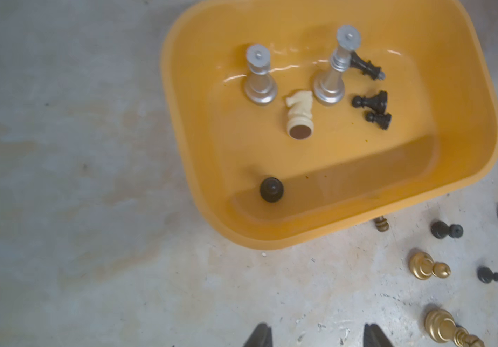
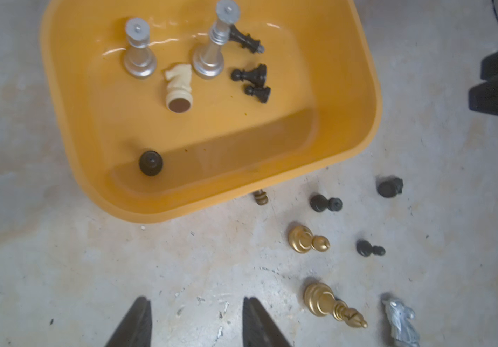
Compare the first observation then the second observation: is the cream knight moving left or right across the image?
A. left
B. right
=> A
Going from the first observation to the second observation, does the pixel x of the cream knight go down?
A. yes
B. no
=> A
